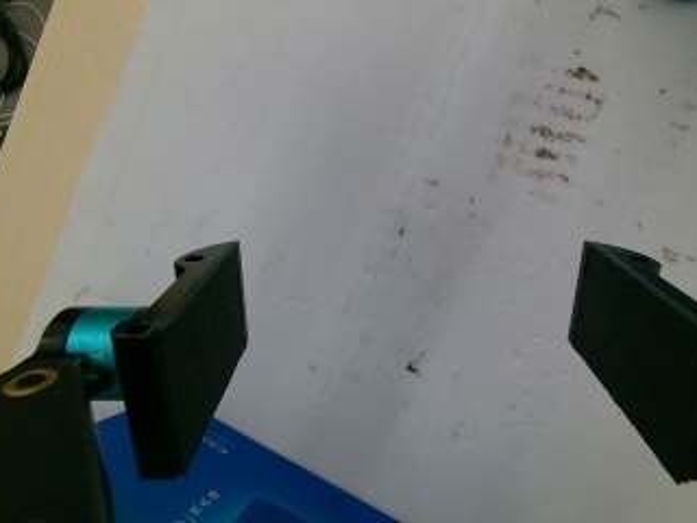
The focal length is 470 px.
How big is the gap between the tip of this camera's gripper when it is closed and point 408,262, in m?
0.149

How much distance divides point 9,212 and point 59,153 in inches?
2.33

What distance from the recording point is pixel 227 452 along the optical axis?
0.837ft

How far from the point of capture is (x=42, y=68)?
34.6 centimetres

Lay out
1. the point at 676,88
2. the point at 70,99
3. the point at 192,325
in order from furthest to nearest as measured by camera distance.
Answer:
the point at 70,99 > the point at 676,88 > the point at 192,325

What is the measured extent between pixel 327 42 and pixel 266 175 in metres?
0.085

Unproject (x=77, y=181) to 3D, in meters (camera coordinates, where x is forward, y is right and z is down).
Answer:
(0.336, -0.190, -0.056)

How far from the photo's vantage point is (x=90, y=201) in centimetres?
30.9

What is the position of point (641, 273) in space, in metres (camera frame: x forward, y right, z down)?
(0.085, 0.055, 0.002)

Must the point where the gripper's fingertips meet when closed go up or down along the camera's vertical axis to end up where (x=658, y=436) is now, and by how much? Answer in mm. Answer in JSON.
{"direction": "down", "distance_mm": 24}

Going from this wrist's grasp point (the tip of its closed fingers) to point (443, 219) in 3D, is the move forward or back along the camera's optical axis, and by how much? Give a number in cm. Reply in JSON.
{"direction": "forward", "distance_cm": 14.4}

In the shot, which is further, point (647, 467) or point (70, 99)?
point (70, 99)

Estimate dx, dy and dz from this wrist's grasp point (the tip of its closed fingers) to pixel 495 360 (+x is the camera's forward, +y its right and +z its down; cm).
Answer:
(13.6, 6.3, 4.6)

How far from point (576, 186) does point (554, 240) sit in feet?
0.100

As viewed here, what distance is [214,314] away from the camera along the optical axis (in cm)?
9.3

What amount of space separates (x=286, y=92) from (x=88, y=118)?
0.156m

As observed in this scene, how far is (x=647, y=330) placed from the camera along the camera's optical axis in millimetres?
81

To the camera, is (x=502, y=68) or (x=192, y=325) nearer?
(x=192, y=325)

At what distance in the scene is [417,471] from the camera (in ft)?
0.842

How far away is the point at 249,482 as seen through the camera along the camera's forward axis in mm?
238

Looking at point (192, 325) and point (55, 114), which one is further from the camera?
point (55, 114)

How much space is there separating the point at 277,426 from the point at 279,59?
8.46 inches

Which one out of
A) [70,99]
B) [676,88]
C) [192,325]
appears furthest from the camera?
[70,99]

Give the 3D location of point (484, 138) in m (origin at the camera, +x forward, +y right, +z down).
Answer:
(0.251, 0.074, -0.066)

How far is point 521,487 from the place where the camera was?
0.244m

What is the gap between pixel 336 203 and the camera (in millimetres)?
270

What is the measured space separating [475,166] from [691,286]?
123 mm
